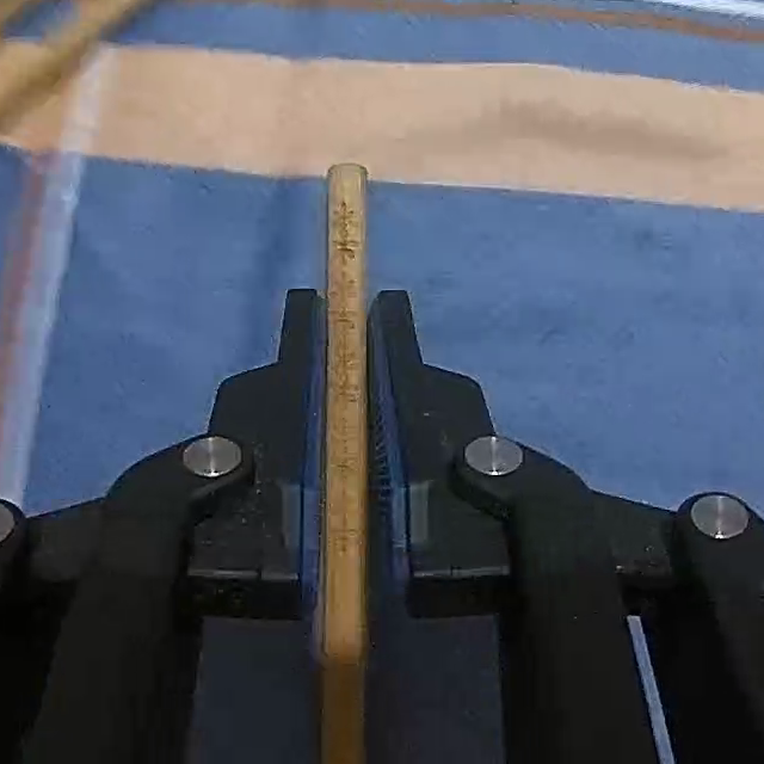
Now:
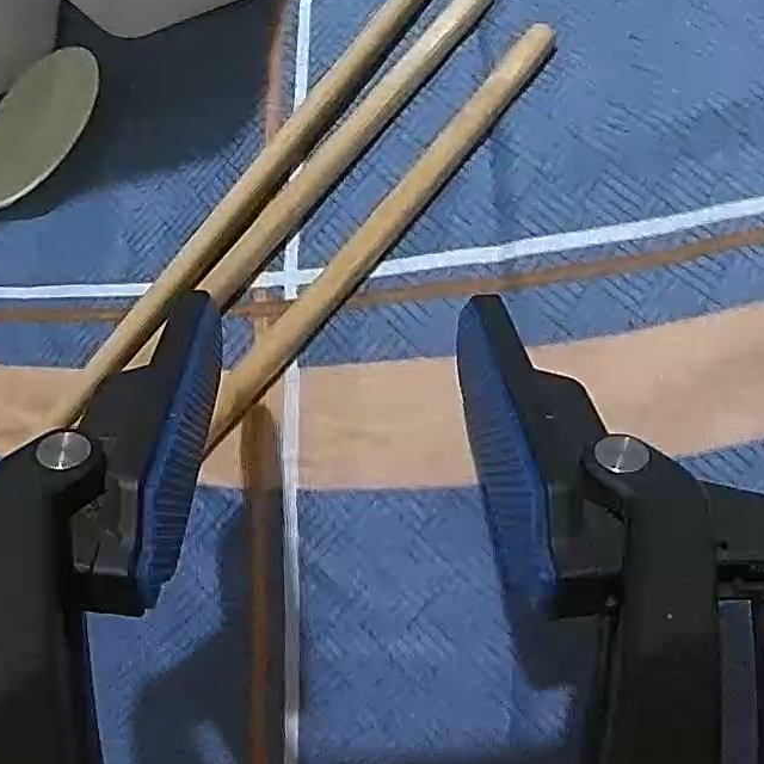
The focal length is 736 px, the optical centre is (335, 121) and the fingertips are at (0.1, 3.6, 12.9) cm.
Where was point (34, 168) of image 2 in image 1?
out of view
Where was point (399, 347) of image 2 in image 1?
[199, 38]
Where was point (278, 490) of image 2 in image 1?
[55, 150]
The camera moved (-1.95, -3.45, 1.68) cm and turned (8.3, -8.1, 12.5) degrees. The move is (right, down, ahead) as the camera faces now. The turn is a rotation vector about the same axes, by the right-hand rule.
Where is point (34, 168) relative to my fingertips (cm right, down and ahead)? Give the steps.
In image 1: out of view, so can't triangulate
Depth ≈ 18.4 cm
Right of the camera ≈ -8.0 cm
Down from the camera ≈ 1.3 cm
From the fingertips = (right, down, depth) - fingertips = (-8.0, 1.3, 18.4) - (0.1, 3.6, 12.9) = (-8.1, -2.3, 5.5) cm
Between the fingers? no
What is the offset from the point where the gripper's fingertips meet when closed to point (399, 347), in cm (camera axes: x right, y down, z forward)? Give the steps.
In image 1: (199, 38)
Lens distortion: small
With the camera's turn undone = (199, 38) rotated by (-8.3, 8.1, -12.5) degrees = (301, 164)
Shift in y = 164 - 347 = -183 px
Pixels from centre = 164 - 121 = 43 px
Depth = (focal length * move down - pixels from centre * move ahead) / shift = (736 * (-3.45) - 43 * 1.68) / (-183) = (-2539.2 - 72.24) / (-183) = -2611.44 / (-183) = 14.3 cm
Right of the camera ≈ 1.3 cm
Down from the camera ≈ 4.6 cm
From the fingertips = (right, down, depth) - fingertips = (1.3, 4.6, 14.3) - (0.1, 3.6, 12.9) = (1.2, 1.0, 1.4) cm
Between the fingers? maybe
